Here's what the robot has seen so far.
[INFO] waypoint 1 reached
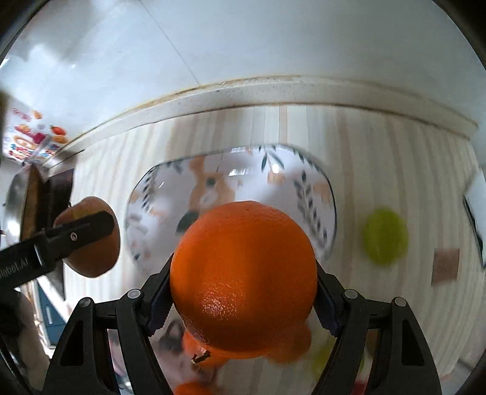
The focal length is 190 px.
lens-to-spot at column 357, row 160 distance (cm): 20
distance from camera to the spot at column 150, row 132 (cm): 30
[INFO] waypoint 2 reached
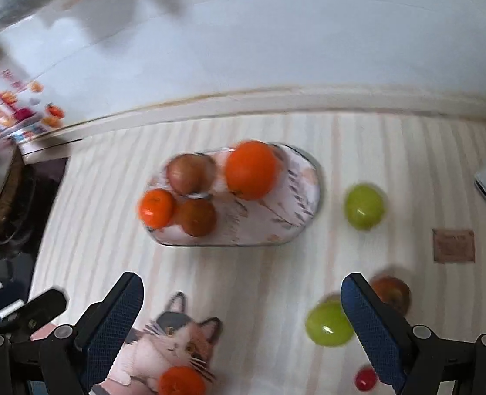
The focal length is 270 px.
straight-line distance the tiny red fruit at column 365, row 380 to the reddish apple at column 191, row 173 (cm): 36
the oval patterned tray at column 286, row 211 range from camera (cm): 37
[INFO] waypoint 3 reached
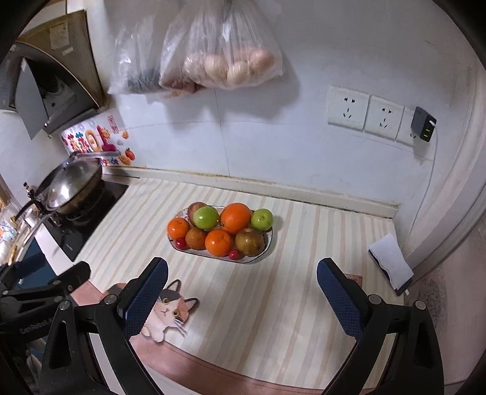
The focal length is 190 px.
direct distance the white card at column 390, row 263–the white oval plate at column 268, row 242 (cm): 33
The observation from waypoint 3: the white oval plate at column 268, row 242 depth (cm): 43
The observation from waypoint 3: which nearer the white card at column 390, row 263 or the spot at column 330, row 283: spot at column 330, row 283
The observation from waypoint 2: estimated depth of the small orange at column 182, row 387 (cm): 27
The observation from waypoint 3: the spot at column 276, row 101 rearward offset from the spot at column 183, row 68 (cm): 9
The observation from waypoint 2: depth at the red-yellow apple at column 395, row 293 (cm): 24
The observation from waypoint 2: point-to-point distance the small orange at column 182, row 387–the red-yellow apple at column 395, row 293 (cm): 27
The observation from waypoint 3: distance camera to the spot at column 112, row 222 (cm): 56
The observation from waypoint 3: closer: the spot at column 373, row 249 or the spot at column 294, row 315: spot at column 294, row 315
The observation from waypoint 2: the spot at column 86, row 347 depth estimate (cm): 6
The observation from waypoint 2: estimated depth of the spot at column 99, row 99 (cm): 50
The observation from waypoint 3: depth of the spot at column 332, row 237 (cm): 45
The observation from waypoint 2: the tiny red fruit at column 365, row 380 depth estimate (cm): 24
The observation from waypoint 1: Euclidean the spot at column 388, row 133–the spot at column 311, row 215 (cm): 17
